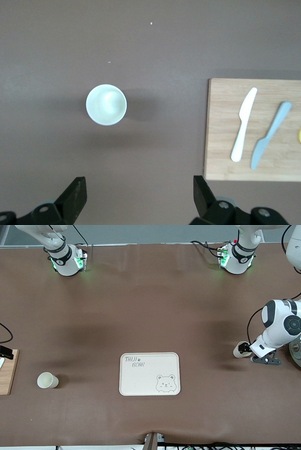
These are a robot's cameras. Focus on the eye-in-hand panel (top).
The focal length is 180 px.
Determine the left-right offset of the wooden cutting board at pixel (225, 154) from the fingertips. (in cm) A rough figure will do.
18 centimeters right
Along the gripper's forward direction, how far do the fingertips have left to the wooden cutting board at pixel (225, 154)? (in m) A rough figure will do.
0.25 meters
